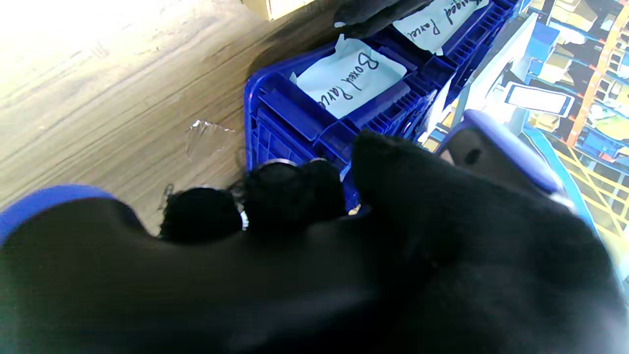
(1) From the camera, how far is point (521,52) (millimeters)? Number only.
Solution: 779
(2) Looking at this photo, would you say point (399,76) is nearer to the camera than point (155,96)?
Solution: no
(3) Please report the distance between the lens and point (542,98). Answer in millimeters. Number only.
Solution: 689
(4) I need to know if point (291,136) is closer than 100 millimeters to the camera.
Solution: no
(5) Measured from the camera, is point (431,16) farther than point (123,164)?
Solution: yes
